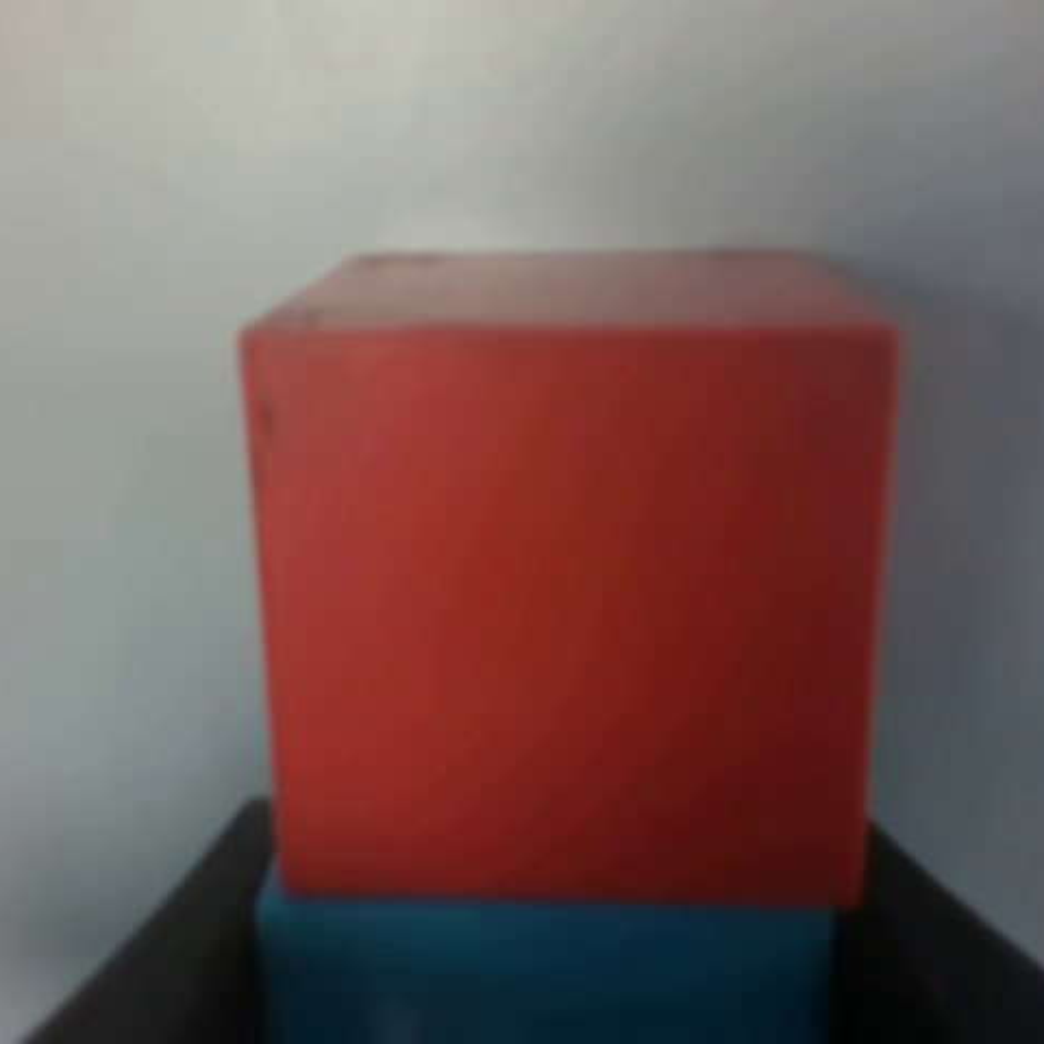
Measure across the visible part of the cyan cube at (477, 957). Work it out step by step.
Real size: about 4.7 cm
Endpoints: (259, 957), (831, 957)
Apparent size = 831 - 259 = 572 px
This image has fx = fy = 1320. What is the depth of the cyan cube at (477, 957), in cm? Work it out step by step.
Depth = focal length * real size / apparent size = 1320 * 4.7 / 572 = 10.8 cm
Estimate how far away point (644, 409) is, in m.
0.095
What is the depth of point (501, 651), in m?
0.102
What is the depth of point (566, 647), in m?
0.101
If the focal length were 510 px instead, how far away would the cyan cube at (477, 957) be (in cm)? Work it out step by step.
Depth = focal length * real size / apparent size = 510 * 4.7 / 572 = 4.2 cm
